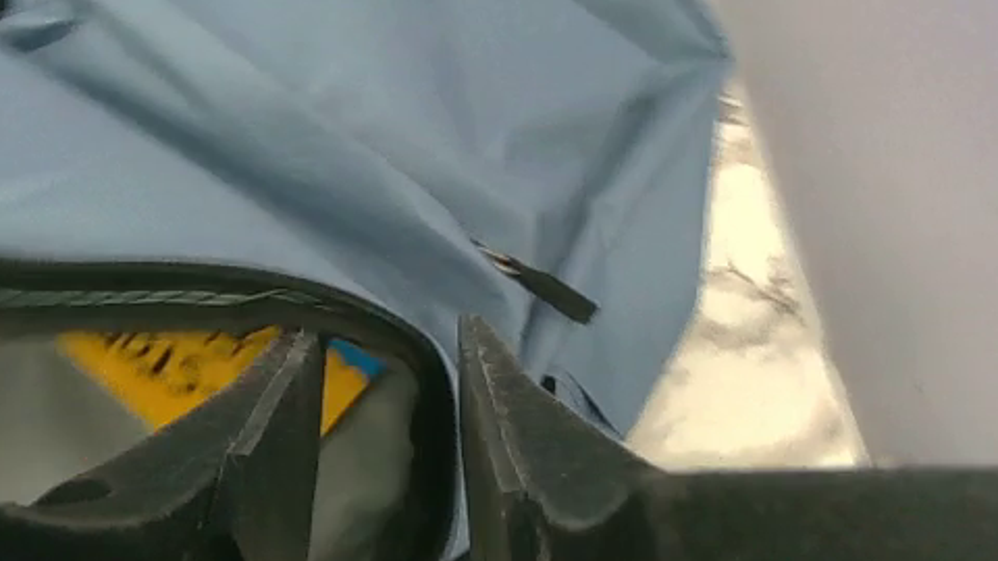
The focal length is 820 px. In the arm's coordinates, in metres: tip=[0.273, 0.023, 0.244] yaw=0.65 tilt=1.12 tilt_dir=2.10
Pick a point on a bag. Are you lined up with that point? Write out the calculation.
Bag: pixel (246, 42)
Going straight down, the gripper lands at: (309, 388)
Error right in the image ≈ -0.030 m
Error up in the image ≈ 0.136 m
Image right, in the arm's axes = (cos(yaw), sin(yaw)) = (cos(0.65), sin(0.65)) = (0.796, 0.605)
Image up, in the arm's axes = (-sin(yaw), cos(yaw)) = (-0.605, 0.796)
Move = error right × image right + error up × image up = -0.030 × (0.796, 0.605) + 0.136 × (-0.605, 0.796) = (-0.106, 0.090) m
New position = tip + move = (0.273, 0.023) + (-0.106, 0.090) = (0.167, 0.113) m
Distance to move = √((-0.106)² + 0.090²) = 0.139 m
Lined up (within 0.02 m)? 0.139 ≥ 0.02, so no
